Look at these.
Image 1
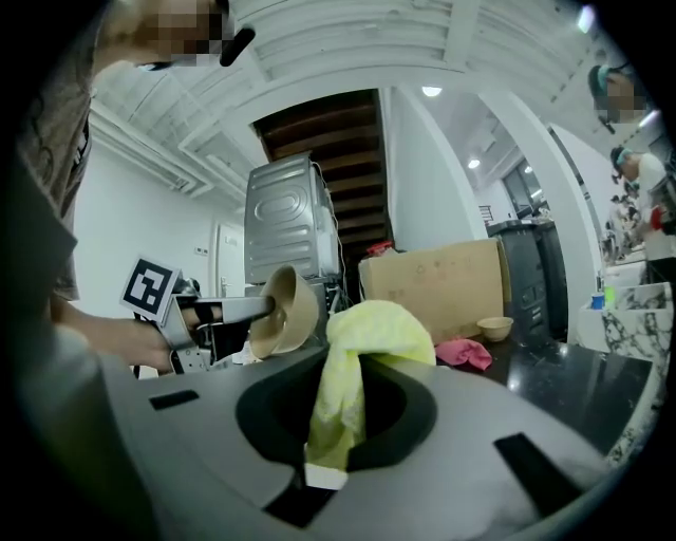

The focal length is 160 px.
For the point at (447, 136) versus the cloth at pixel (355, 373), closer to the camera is the cloth at pixel (355, 373).
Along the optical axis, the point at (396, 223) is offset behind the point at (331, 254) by 47 inches.
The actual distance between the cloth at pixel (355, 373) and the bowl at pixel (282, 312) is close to 7 inches.
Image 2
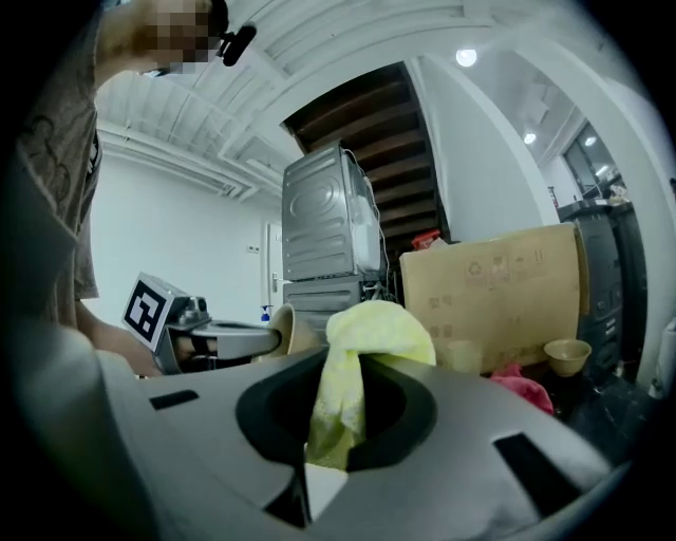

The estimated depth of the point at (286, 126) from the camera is 48 inches.
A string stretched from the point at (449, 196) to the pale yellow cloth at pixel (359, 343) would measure 80 inches.
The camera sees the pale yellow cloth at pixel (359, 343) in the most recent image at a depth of 3 inches.
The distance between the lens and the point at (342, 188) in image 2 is 30 inches.
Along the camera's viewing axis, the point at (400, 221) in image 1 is 73 inches out.
